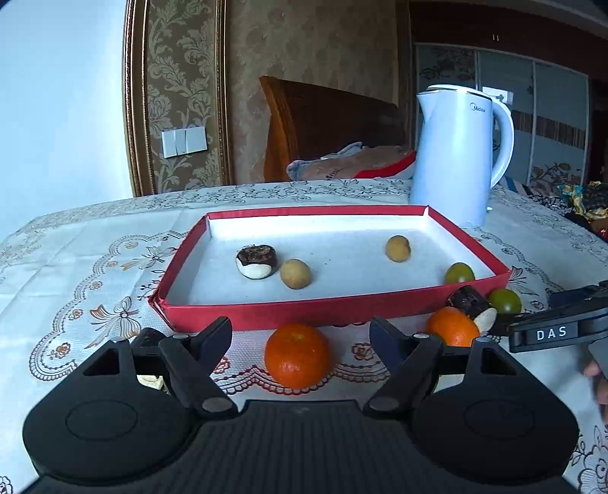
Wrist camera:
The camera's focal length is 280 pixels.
**how far away is the point at (359, 94) from the camera in this shot**
~1873 mm.

**Depth to the point at (478, 49), please.**
~2318 mm.

**Tell me the distance from the camera to the red tray near (333, 309).**
~210 mm.

**How much is the distance from the red tray near (333, 309) to the point at (478, 49)?**
~3968 mm.

**Estimate depth: the point at (140, 356).**
~82 mm.

**Along the viewing direction, how far away is the point at (341, 33)?**
~1487 mm.

**Is the camera more than 300 mm away from the point at (155, 205)? Return a boolean.**
True

